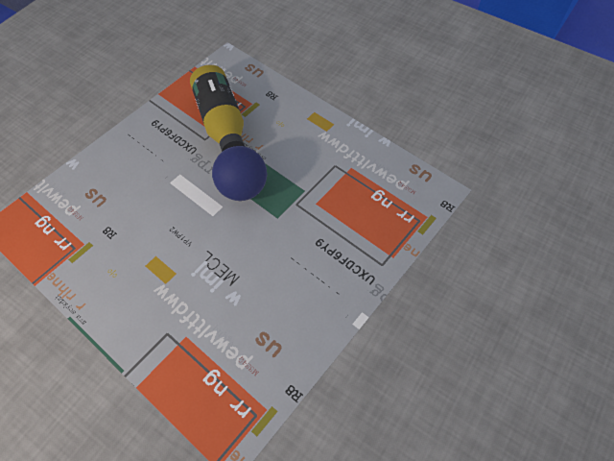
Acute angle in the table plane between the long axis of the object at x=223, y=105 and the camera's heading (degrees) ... 20°
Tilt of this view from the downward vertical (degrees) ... 30°
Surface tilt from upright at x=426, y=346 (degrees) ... 90°
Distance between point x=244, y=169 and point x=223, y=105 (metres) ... 0.12 m
